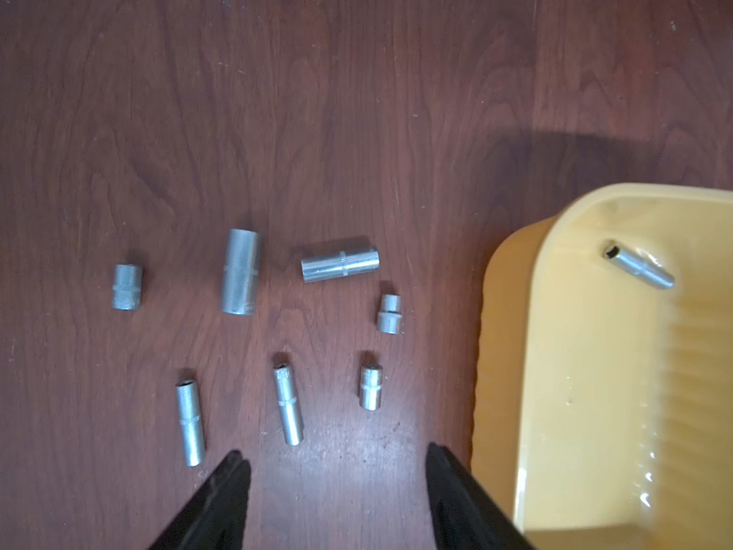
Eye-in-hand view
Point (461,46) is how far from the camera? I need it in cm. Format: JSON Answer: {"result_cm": 21.2}
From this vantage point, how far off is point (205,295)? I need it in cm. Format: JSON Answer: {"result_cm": 18.4}
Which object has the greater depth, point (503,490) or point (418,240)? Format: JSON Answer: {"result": "point (418,240)"}
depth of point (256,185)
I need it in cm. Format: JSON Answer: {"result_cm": 18.9}
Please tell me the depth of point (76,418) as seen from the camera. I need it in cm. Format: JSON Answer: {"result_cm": 17.1}
